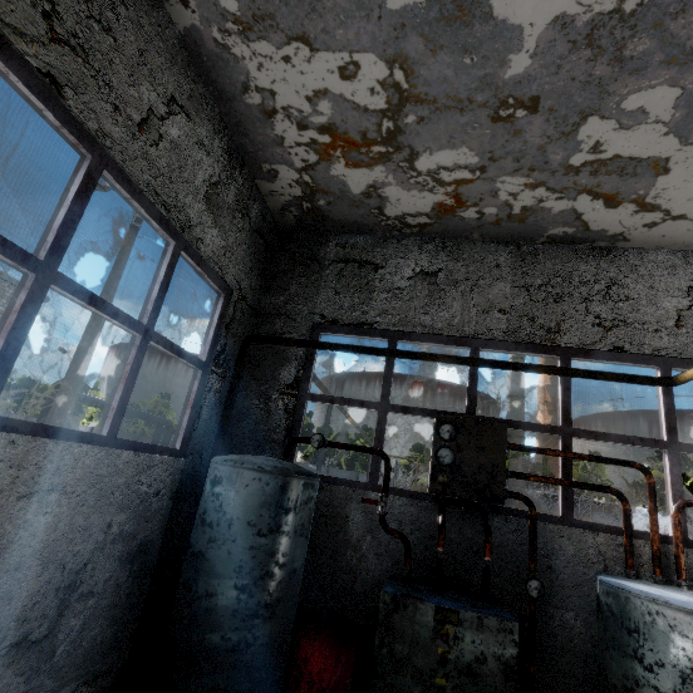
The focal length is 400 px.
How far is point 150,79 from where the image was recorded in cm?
399

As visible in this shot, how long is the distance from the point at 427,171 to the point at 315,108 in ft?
5.65

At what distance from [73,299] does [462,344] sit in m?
5.08

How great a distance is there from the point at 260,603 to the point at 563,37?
6.43 meters

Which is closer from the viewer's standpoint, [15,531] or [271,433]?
[15,531]

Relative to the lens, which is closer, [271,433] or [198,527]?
[198,527]

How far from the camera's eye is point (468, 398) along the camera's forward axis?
6.03 m

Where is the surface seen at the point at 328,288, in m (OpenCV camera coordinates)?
(-0.32, -1.02, 7.01)

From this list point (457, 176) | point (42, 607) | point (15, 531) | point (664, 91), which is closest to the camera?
point (15, 531)

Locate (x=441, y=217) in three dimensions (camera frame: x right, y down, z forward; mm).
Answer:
(1536, -2088, 6474)

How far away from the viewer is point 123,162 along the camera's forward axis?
3784mm

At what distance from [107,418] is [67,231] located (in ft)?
6.02

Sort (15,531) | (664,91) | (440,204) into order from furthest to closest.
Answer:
(440,204)
(664,91)
(15,531)

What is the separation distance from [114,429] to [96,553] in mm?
1193

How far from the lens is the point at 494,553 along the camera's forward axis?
207 inches

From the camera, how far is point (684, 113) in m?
4.21

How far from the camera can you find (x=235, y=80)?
4.75 m

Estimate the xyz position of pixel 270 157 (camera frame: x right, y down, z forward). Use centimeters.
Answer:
(-111, -277, 585)

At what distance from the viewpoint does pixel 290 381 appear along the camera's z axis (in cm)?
653

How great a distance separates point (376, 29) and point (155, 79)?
7.49 feet

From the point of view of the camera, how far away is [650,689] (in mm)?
3471

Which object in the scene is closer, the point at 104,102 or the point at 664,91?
the point at 104,102

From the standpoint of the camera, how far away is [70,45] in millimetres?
3146
